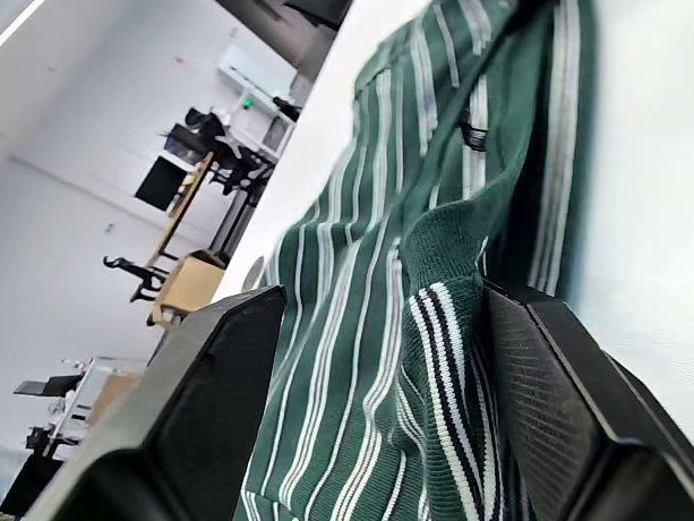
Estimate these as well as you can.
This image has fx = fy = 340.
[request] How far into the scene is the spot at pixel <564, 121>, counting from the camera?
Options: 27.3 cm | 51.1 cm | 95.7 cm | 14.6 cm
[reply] 14.6 cm
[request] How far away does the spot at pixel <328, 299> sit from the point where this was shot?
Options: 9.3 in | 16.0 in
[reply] 9.3 in
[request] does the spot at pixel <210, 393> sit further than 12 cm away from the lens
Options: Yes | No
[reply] No
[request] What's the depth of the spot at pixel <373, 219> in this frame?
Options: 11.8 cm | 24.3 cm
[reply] 24.3 cm
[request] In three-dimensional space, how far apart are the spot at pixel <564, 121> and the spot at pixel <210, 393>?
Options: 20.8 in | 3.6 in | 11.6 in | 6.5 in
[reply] 6.5 in
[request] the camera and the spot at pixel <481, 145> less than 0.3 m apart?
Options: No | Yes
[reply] Yes
